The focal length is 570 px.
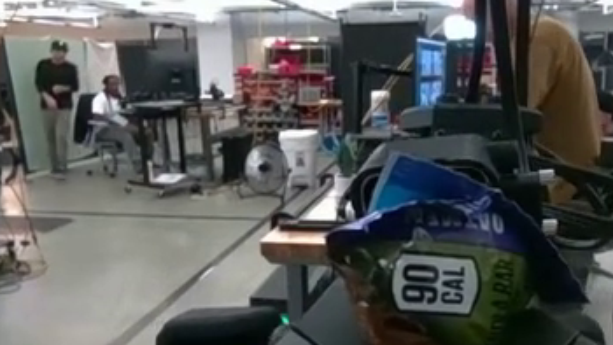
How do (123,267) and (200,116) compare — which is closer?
(123,267)

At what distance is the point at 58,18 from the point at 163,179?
6.277 feet

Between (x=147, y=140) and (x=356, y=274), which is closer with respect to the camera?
(x=356, y=274)

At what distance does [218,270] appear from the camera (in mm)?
4064

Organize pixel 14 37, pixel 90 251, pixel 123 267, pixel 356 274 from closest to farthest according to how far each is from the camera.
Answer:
pixel 356 274 < pixel 123 267 < pixel 90 251 < pixel 14 37

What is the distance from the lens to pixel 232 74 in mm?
6104

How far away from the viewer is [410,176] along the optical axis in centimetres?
7.3

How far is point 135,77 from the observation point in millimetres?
6146

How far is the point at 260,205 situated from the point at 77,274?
191.4cm

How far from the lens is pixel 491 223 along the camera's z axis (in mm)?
70

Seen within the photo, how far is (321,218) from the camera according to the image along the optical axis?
6.741 feet

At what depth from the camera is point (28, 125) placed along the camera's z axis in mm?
5951

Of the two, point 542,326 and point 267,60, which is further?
point 267,60

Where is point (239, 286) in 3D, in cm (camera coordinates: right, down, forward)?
(-43.0, 74.5, 375.7)

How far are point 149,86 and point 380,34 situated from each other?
314.4cm

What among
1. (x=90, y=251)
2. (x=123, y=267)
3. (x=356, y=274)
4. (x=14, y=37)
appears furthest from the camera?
(x=14, y=37)

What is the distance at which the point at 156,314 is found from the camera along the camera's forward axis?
11.263 feet

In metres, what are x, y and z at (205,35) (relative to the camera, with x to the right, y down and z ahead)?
(-1.022, -1.411, 6.108)

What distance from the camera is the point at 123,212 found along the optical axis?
18.426ft

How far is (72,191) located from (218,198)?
1.622m

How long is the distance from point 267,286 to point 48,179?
4.968 metres

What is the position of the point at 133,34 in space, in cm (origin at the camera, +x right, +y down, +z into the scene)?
(-177.2, -143.4, 621.6)
